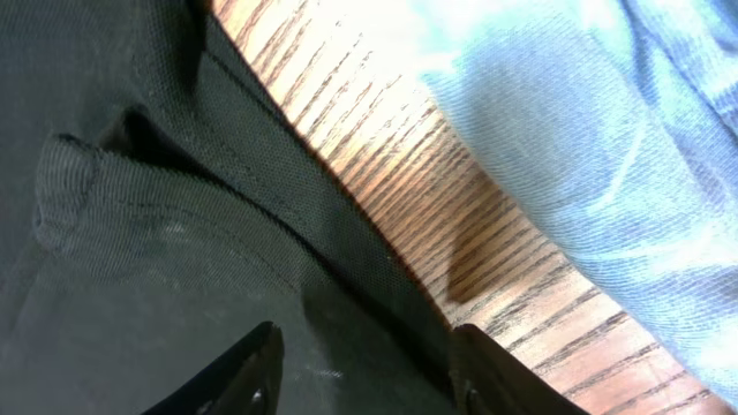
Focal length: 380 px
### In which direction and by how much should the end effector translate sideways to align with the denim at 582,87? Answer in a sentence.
For the fingers to line up with the denim at 582,87, the hand should shift 3.8 cm right.

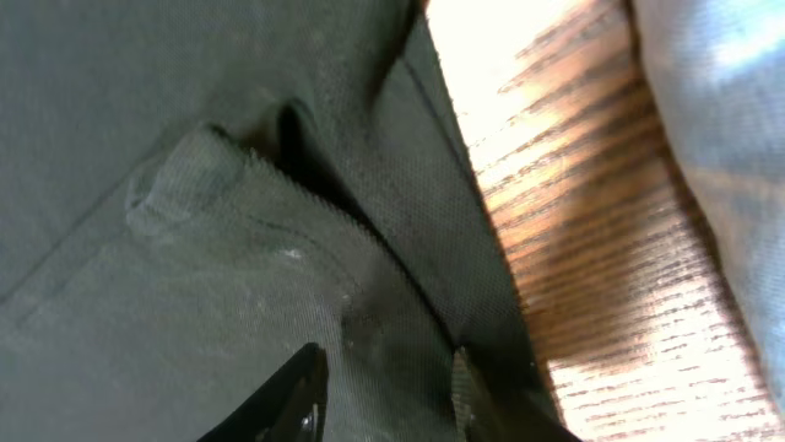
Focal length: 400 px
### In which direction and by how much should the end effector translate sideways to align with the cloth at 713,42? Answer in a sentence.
For the fingers to line up with the cloth at 713,42, the hand should shift 3.8 cm right.

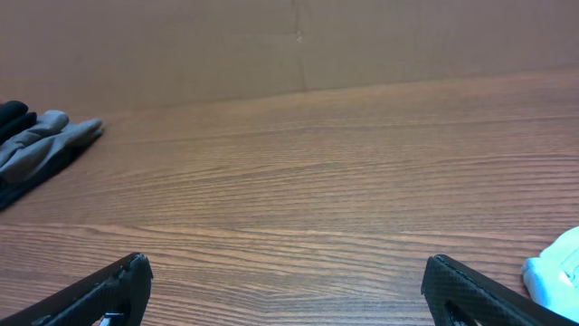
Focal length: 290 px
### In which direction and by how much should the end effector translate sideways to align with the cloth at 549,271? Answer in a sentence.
For the fingers to line up with the cloth at 549,271, the hand should shift 19.2 cm right.

